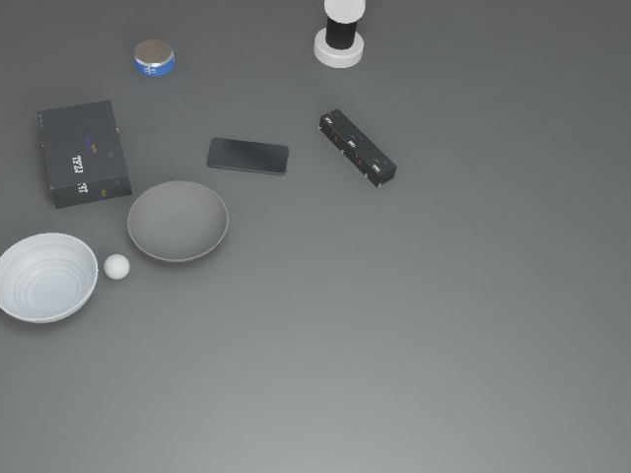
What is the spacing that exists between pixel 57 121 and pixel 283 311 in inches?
22.38

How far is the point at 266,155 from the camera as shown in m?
1.408

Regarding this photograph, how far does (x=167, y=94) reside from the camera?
4.894ft

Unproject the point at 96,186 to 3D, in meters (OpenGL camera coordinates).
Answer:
(-0.397, 0.090, -1.284)

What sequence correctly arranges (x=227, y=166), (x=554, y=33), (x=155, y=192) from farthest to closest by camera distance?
(x=554, y=33) > (x=227, y=166) > (x=155, y=192)

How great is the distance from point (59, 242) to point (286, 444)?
51.3 cm

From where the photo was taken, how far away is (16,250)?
3.890ft

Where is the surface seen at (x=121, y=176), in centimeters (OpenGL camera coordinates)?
(-35.0, 10.8, -128.5)

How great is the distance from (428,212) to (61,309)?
2.257 feet

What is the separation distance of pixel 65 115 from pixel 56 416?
57.9 cm

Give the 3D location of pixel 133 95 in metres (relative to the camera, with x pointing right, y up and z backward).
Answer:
(-0.379, 0.295, -1.482)

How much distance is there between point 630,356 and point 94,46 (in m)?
1.244

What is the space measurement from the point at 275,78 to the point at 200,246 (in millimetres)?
470

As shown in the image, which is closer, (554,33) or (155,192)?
(155,192)

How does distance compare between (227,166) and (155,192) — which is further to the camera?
(227,166)

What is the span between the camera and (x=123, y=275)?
1.209 meters

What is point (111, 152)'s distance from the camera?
131.3 centimetres

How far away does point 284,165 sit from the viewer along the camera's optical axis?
55.01 inches

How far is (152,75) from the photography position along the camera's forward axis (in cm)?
151.0

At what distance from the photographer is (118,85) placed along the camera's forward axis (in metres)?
1.494

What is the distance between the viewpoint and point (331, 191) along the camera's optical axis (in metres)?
1.380

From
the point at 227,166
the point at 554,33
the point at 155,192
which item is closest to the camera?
the point at 155,192
